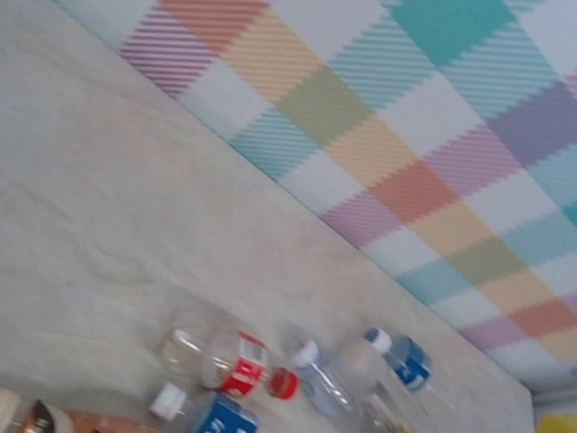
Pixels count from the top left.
Between the surface at [167, 183] and the surface at [53, 86], what's the distance? Use millimetres. Just the number. 153
From this vantage point, how far off is the surface at [429, 42]? Use millimetres. Just the number. 568
Could you tell me how far apart the surface at [277, 75] and the surface at [429, 42] really are? Use millimetres. Just the number. 170
Could you estimate how far the surface at [246, 46] is from the camera? Use millimetres. Just the number. 605
Find which of the surface at [432, 223] and the surface at [277, 75] lies farther from the camera. surface at [432, 223]
Camera distance of the surface at [61, 53]? Use millimetres. Just the number. 561
